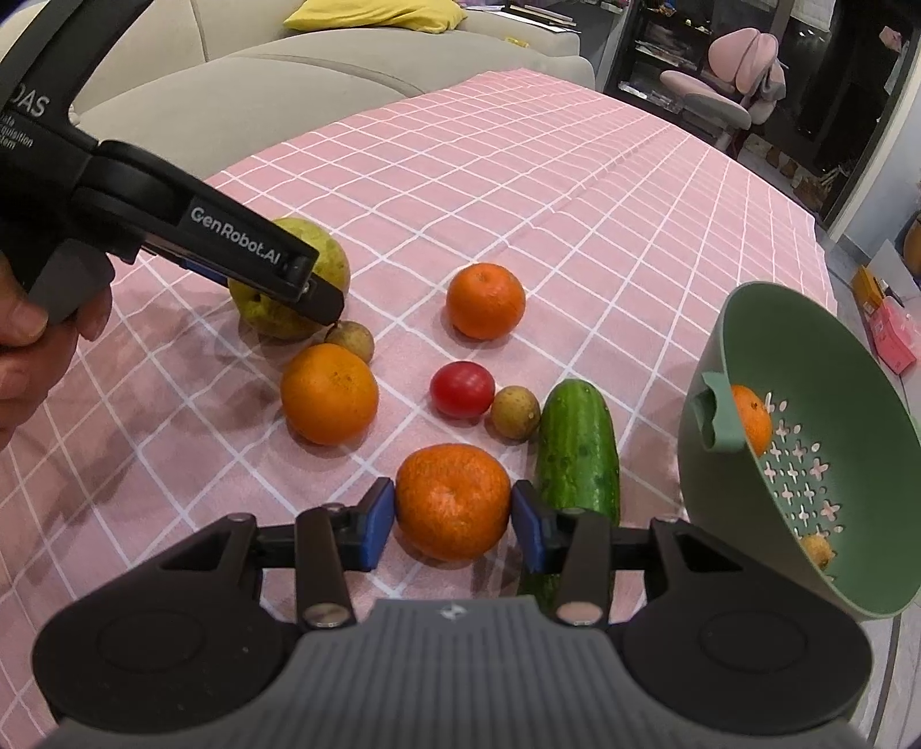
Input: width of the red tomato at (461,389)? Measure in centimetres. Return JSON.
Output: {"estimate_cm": 3.1}
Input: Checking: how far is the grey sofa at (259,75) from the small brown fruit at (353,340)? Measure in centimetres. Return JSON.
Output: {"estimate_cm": 65.6}
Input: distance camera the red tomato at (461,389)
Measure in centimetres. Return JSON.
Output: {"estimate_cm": 19.4}
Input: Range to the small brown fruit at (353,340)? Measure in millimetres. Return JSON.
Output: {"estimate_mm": 198}
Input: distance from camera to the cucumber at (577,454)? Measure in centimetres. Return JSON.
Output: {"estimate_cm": 16.6}
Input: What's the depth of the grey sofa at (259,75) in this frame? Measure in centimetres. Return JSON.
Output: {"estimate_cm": 52.1}
